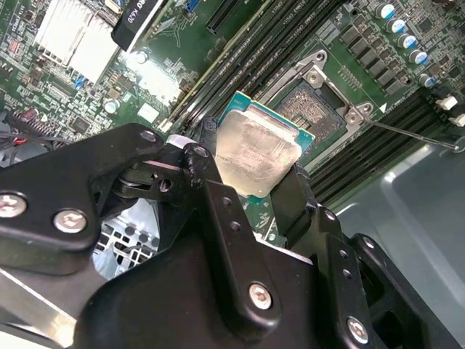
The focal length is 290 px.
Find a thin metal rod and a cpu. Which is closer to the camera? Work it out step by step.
Thin metal rod: pixel (406, 133), depth ≈ 22.5 cm
Cpu: pixel (256, 151), depth ≈ 14.3 cm
Comparison: 14.3 < 22.5
Closer to the camera: cpu
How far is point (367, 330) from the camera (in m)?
0.068
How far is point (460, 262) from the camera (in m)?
0.173
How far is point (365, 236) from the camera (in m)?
0.114
